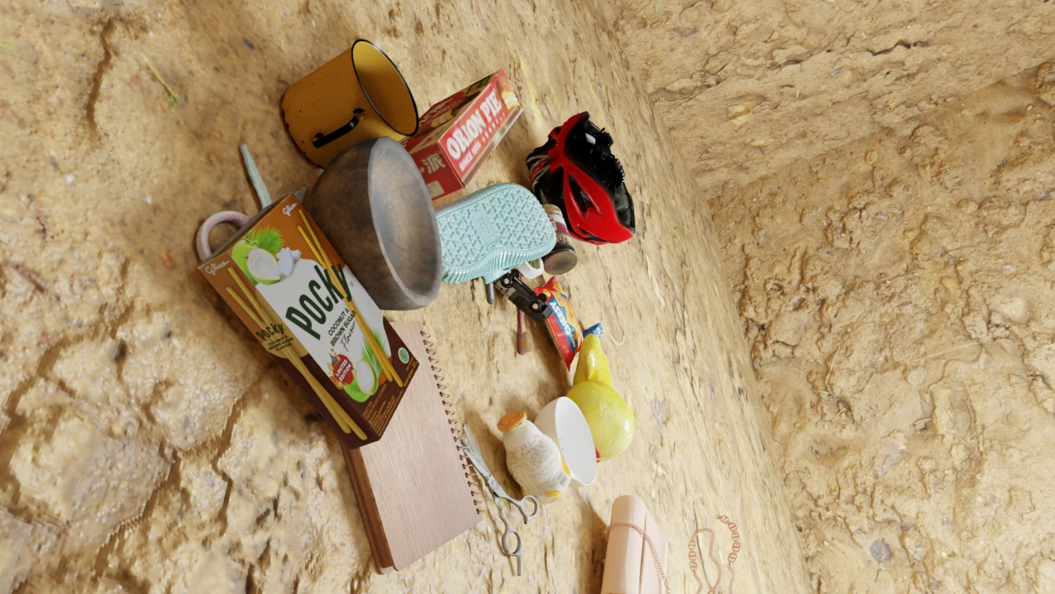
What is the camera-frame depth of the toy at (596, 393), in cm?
108.8
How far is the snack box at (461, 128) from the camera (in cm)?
87.7
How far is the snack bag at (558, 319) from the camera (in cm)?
114.2
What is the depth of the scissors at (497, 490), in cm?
80.5
